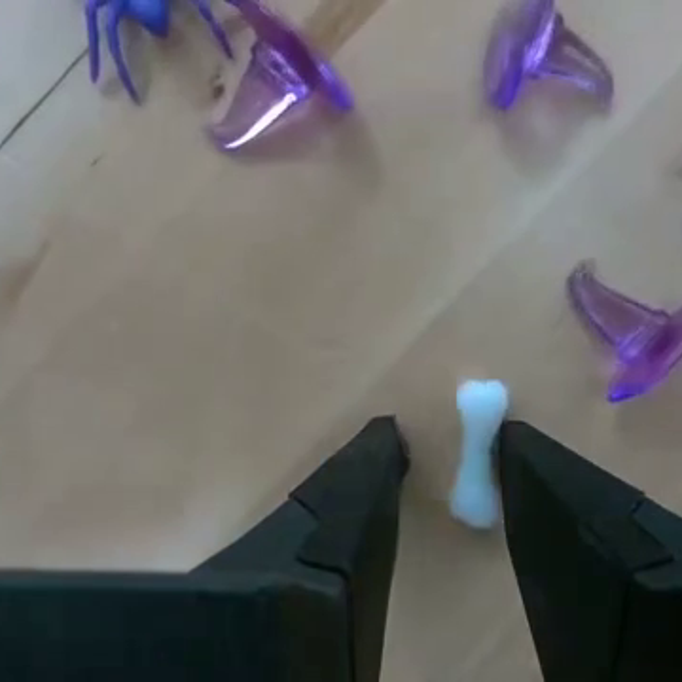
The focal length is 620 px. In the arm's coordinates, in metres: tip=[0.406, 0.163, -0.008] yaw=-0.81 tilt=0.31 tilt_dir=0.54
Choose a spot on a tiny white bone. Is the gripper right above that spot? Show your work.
Tiny white bone: at (476, 455)
Spot straight below the gripper: (456, 452)
Error right in the picture ≈ 0.004 m
Error up in the picture ≈ 0.000 m
Picture right, in the arm's axes = (cos(yaw), sin(yaw)) = (cos(-0.81), sin(-0.81)) = (0.689, -0.724)
Picture up, in the arm's axes = (-sin(yaw), cos(yaw)) = (0.724, 0.689)
Move = error right · picture right + error up · picture up = 0.004 · (0.689, -0.724) + 0.000 · (0.724, 0.689) = (0.003, -0.003) m
Target = tip + move = (0.406, 0.163) + (0.003, -0.003) = (0.409, 0.160) m
Distance to move = √(0.003² + (-0.003)²) = 0.004 m
Lined up (within 0.02 m)? 0.004 < 0.02, so yes
